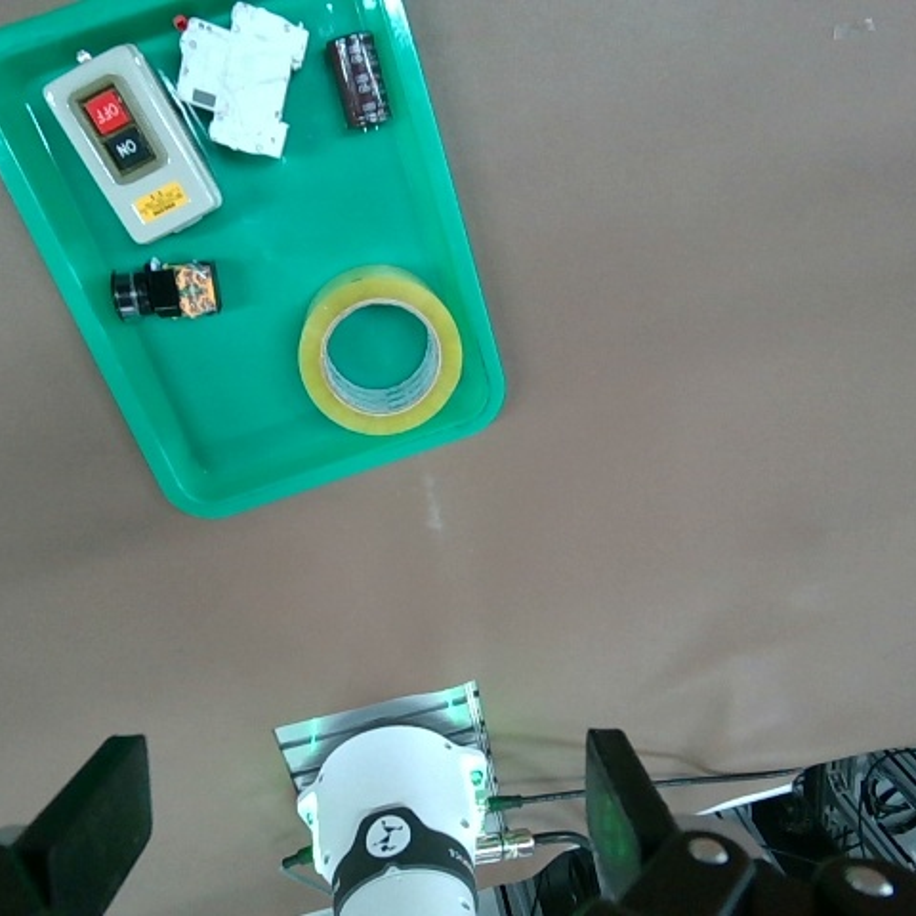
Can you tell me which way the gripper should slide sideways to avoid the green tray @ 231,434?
right

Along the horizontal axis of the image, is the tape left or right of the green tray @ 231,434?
right

